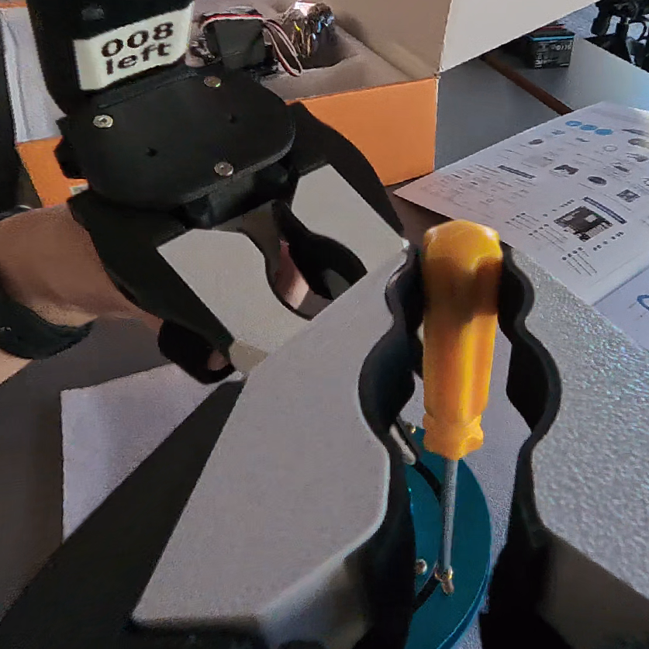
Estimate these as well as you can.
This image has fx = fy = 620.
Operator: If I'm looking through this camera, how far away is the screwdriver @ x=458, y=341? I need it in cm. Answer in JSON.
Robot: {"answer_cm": 13.6}
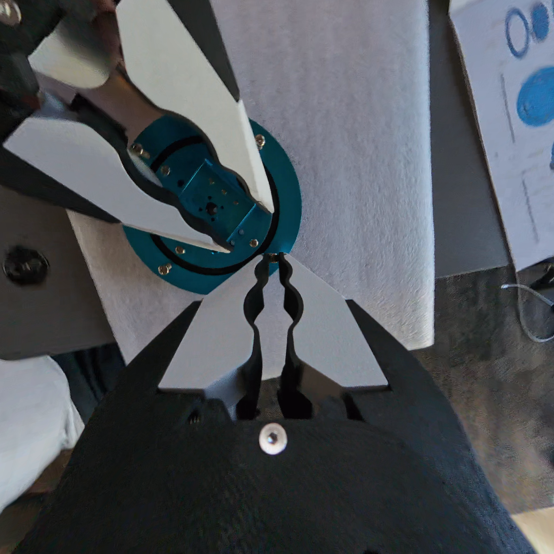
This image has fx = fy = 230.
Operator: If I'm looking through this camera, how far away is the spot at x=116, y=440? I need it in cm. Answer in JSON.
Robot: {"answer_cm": 5.3}
